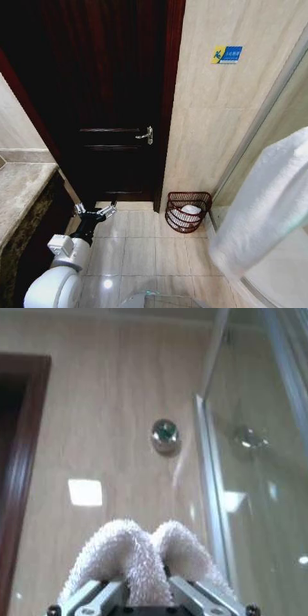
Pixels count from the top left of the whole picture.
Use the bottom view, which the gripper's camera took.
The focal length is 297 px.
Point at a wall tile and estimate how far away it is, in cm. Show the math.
Location: (86, 491)
Edge pixels: (69, 493), (102, 493)
Size in pixels = 102 - 69 = 33 px
Actual size ~ 9.6 cm
Depth = focal length * actual size / size in pixels = 297 * 9.6 / 33 = 86.4 cm
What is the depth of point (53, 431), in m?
0.934
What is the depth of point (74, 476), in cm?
86.7
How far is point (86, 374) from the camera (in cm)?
105.6
